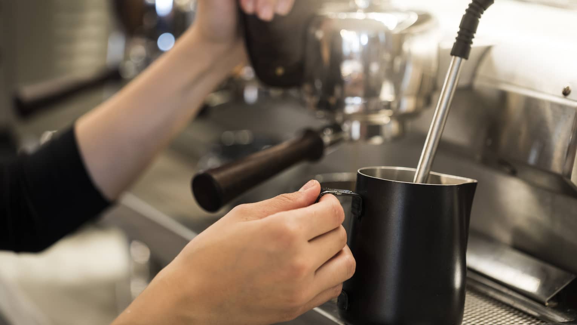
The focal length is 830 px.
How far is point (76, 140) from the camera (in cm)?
86.5
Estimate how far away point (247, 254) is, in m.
0.537
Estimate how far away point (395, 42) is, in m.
0.671
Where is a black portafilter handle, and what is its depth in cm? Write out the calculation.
Pixel: (254, 170)
Opposite edges: (194, 196), (323, 138)
Size in the image = √((323 − 194)² + (196 − 138)²) = 141 px
Physical size ≈ 11.0 cm
Depth = focal length × physical size ÷ size in the image = 830 × 11.0 ÷ 141 = 64.8 cm
